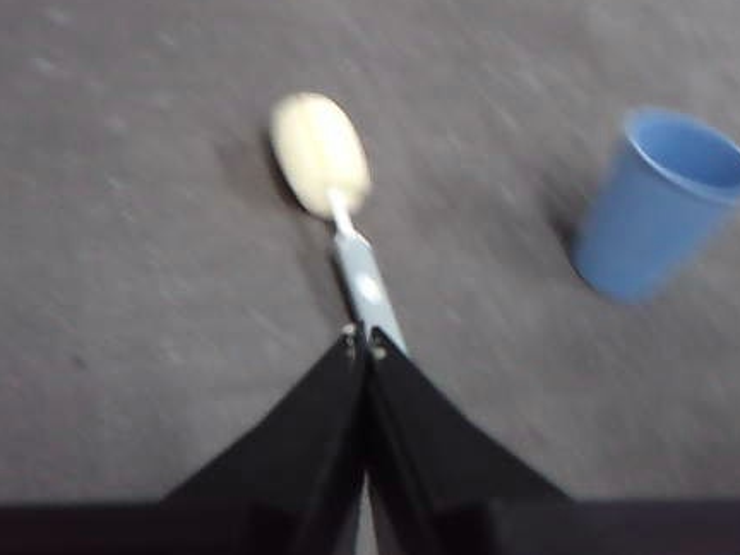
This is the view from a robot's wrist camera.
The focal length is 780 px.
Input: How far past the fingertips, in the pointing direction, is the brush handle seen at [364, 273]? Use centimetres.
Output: 28.1 cm
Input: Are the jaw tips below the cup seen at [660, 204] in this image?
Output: Yes
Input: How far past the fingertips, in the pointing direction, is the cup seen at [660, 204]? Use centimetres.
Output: 30.7 cm
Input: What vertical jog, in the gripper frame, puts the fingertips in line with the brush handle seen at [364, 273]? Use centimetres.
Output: Down by 12.2 cm
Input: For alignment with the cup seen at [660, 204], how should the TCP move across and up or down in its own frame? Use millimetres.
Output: Right by 172 mm, then down by 91 mm
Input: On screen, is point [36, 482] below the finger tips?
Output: Yes
